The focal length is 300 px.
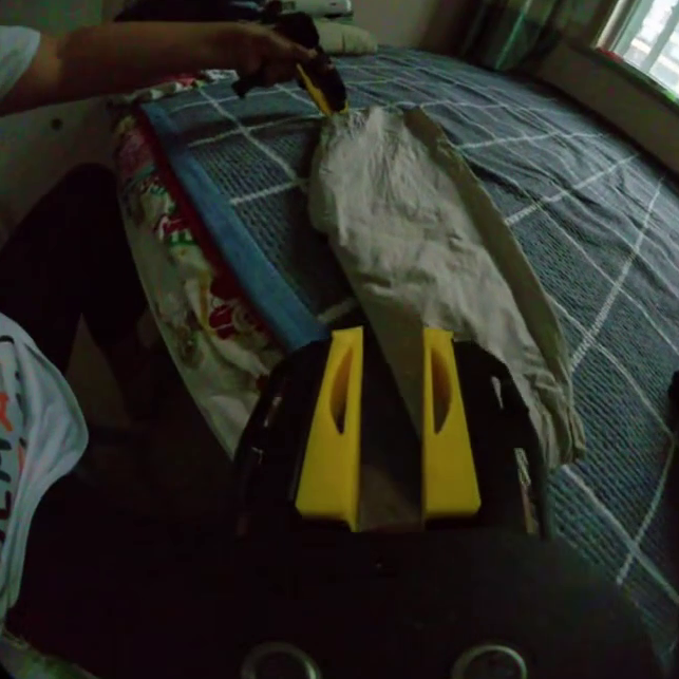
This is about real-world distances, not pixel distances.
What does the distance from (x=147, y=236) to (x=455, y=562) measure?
1.316ft

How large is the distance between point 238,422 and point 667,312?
2.102ft

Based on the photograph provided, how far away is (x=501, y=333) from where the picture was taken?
213mm

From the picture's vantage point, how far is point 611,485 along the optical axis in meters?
0.178

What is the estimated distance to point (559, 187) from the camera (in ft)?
1.403

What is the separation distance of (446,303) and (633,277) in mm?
429

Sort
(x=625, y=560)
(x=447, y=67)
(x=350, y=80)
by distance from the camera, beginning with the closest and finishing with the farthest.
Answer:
(x=625, y=560) → (x=350, y=80) → (x=447, y=67)

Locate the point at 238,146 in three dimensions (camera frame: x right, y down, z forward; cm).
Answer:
(-15.9, -27.2, 37.2)

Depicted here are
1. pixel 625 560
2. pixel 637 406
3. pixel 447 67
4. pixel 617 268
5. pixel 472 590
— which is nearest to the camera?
pixel 472 590

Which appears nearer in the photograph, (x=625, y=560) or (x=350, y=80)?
(x=625, y=560)

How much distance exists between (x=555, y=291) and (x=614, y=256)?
22.3 centimetres

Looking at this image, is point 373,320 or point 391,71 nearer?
point 373,320

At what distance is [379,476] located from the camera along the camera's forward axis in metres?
0.200

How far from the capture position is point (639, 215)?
1.476 feet

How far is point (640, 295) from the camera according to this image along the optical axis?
1.004 ft

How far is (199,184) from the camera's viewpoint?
1.041 ft

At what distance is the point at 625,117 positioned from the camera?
2.633 feet

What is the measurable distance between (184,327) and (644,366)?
1.732 feet

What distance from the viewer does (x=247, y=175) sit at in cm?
33.5

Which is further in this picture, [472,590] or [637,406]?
[637,406]

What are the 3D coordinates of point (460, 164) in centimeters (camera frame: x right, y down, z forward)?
(16.5, -25.6, 35.9)

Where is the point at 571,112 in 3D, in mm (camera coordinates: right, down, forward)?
(1066, -1141, 885)

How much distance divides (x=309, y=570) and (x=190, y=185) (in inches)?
15.50
